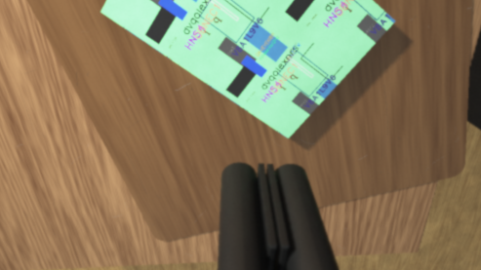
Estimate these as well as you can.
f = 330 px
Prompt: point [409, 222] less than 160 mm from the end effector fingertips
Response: no

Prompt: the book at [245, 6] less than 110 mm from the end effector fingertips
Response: no

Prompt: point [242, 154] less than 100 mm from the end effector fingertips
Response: no

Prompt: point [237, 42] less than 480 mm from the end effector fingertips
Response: yes

